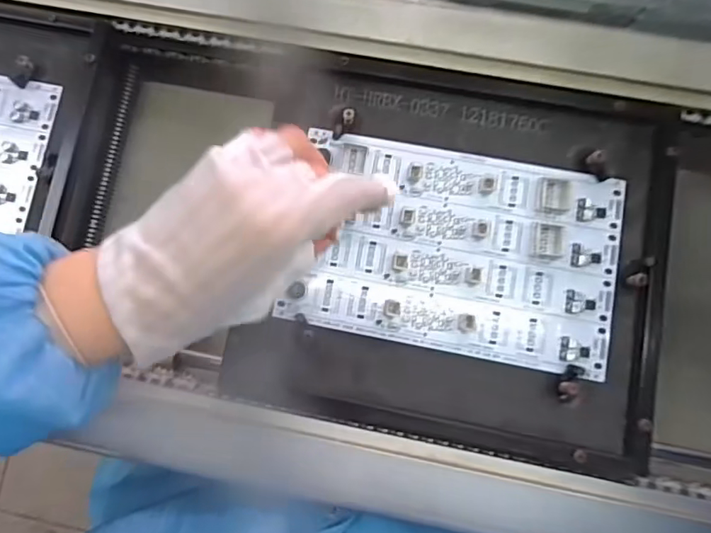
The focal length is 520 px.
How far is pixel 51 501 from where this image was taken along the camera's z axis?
1.101 m

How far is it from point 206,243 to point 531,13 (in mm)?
285

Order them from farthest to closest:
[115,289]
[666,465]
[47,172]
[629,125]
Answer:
[666,465] > [629,125] > [47,172] > [115,289]

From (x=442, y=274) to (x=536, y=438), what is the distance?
4.44 inches

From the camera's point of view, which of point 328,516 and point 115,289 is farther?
point 328,516

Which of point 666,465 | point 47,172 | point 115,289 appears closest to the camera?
point 115,289

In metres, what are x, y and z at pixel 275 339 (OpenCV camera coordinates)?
(-0.054, 0.047, 0.337)

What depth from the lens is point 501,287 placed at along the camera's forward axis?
13.79 inches

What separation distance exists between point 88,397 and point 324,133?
0.220 metres

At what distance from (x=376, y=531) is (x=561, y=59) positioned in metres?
0.348

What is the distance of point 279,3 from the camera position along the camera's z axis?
0.351 m

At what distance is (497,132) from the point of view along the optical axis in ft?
1.179

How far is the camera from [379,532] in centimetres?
35.8

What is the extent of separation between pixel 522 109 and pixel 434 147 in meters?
0.065

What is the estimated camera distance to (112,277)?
219 millimetres

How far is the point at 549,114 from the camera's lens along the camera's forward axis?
0.360m

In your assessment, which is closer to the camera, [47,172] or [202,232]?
[202,232]

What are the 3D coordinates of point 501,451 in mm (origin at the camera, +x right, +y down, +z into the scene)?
(87, 112, 338)

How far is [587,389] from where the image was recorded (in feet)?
1.136

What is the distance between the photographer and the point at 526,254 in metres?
0.352

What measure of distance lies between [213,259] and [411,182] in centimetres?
17.4

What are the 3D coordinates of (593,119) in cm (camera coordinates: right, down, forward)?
(15.4, -9.8, 35.8)

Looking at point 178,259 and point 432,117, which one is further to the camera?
point 432,117
